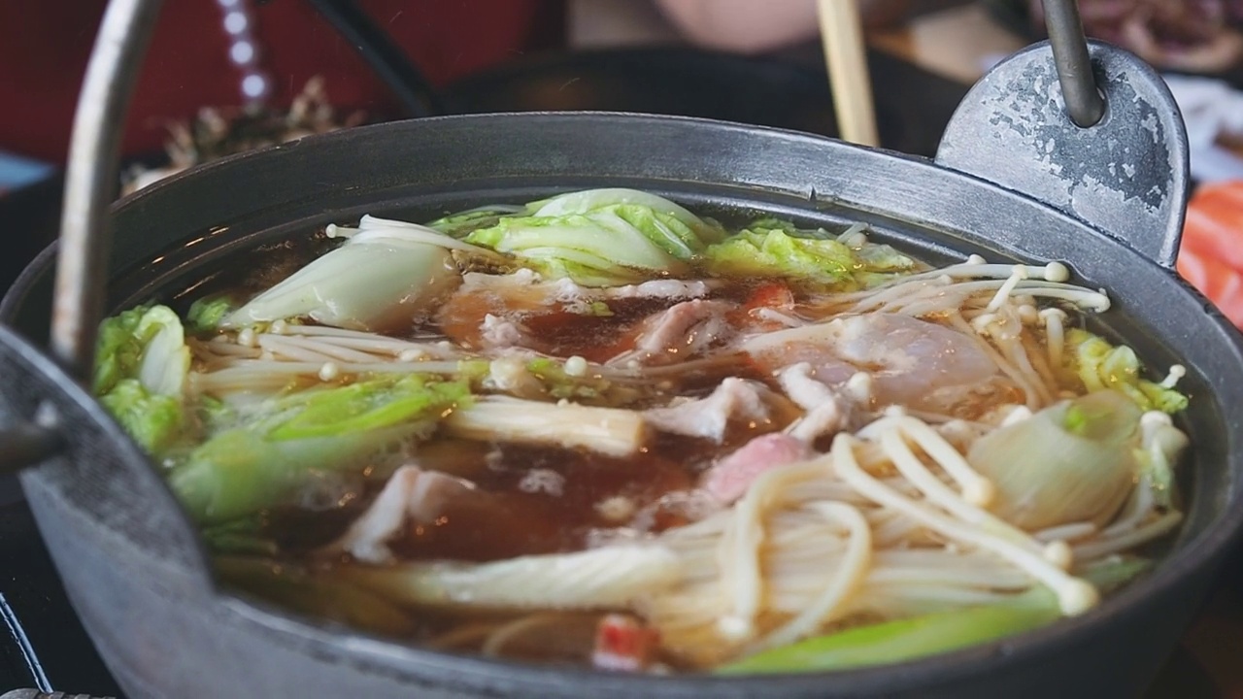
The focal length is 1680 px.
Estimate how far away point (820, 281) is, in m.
0.407
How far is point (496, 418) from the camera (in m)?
0.339
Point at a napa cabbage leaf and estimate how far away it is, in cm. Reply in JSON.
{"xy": [145, 375], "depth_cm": 34.7}
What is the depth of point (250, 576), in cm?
29.5
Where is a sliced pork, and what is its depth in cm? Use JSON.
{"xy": [882, 356], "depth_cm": 36.5}
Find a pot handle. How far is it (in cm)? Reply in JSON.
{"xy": [1075, 155], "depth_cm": 39.6}
